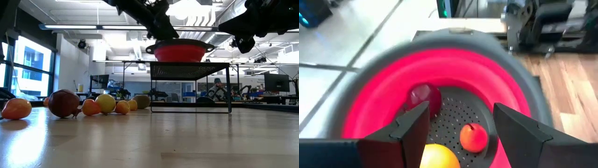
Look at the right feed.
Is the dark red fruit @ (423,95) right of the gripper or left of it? Left.
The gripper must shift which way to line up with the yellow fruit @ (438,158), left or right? Left.
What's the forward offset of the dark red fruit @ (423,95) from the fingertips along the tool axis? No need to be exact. 0.08 m.
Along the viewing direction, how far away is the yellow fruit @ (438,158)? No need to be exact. 0.14 m.
